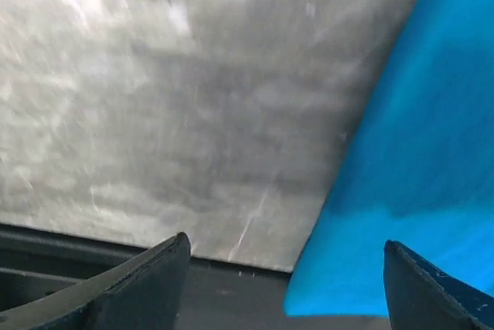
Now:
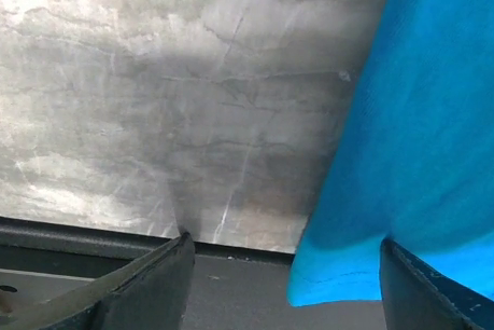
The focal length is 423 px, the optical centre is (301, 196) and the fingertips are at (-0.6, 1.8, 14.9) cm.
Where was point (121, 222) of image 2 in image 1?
[157, 240]
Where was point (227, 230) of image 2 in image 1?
[241, 249]
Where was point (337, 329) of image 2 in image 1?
out of view
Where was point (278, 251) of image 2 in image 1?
[279, 270]
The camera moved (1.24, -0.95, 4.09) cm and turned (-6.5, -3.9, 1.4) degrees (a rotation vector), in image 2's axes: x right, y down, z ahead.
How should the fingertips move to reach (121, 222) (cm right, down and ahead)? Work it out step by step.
Match in image 1: (157, 240)
Lens distortion: small
Corrected for the turn = (157, 240) rotated by (6.5, 3.9, -1.4) degrees = (190, 195)
Parallax in x = 190 - 121 = 69 px
Pixels from centre = 190 - 301 = -111 px
Depth = (focal length * move right - pixels from centre * move ahead) / parallax = (423 * 1.24 - (-111) * 4.09) / 69 = (524.52 - (-453.99)) / 69 = 978.51 / 69 = 14.2 cm
Right of the camera = (x - centre x) * depth / focal length = (121 - 301) * 14.2 / 423 = -6.0 cm
Down from the camera = (y - centre y) * depth / focal length = (222 - 196) * 14.2 / 423 = 0.9 cm
From the fingertips = (right, down, depth) - fingertips = (-6.0, 0.9, 14.2) - (-0.6, 1.8, 14.9) = (-5.4, -0.9, -0.7) cm
Would closing now pinch that exact spot? no
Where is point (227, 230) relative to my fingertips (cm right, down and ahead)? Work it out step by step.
Match in image 1: (241, 249)
Lens distortion: small
Corrected for the turn = (241, 249) rotated by (6.5, 3.9, -1.4) degrees = (271, 202)
Parallax in x = 271 - 227 = 44 px
Pixels from centre = 271 - 301 = -30 px
Depth = (focal length * move right - pixels from centre * move ahead) / parallax = (423 * 1.24 - (-30) * 4.09) / 44 = (524.52 - (-122.7)) / 44 = 647.22 / 44 = 14.7 cm
Right of the camera = (x - centre x) * depth / focal length = (227 - 301) * 14.7 / 423 = -2.6 cm
Down from the camera = (y - centre y) * depth / focal length = (230 - 196) * 14.7 / 423 = 1.2 cm
From the fingertips = (right, down, depth) - fingertips = (-2.6, 1.2, 14.7) - (-0.6, 1.8, 14.9) = (-2.0, -0.6, -0.2) cm
Would closing now pinch that exact spot? maybe
